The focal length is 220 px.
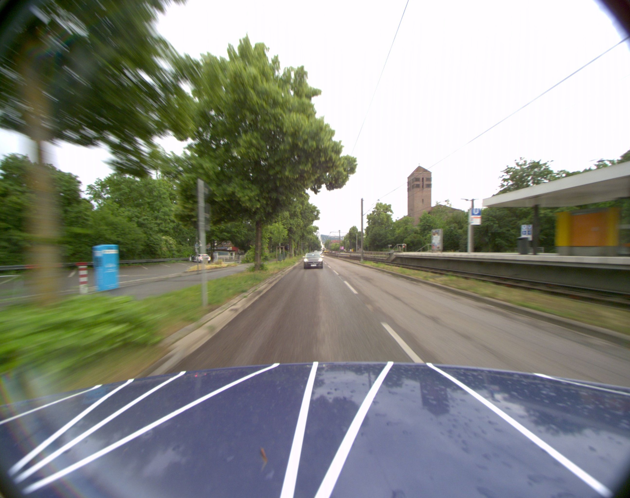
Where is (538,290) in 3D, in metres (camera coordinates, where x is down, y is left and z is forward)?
(1.45, -8.36, 8.30)

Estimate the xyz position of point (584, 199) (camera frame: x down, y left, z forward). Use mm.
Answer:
(-2209, -11334, 9336)

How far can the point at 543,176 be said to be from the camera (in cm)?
3546

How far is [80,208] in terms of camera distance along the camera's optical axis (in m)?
20.2

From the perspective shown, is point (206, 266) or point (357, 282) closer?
point (357, 282)

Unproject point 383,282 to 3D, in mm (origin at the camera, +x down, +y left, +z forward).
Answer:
(1556, -3395, 11130)

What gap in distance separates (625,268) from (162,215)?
46831 mm

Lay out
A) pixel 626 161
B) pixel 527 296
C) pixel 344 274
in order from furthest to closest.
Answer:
pixel 626 161 → pixel 344 274 → pixel 527 296

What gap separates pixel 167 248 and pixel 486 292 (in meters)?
39.4

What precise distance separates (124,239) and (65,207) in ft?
16.6

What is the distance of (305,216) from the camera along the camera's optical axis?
3345 centimetres

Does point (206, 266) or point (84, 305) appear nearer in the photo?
point (84, 305)

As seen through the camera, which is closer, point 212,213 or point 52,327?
point 52,327

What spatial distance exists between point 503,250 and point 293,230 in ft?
108

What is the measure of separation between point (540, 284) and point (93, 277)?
27422mm

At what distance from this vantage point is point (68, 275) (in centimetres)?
1685

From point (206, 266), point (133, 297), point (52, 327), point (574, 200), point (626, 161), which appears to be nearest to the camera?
point (52, 327)

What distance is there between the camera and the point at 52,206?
19348 mm

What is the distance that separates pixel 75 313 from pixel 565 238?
1621 centimetres

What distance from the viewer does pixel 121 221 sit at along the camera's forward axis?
77.8 ft

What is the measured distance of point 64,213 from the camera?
18.6m

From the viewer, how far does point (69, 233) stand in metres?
26.0

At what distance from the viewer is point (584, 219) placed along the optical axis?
931cm
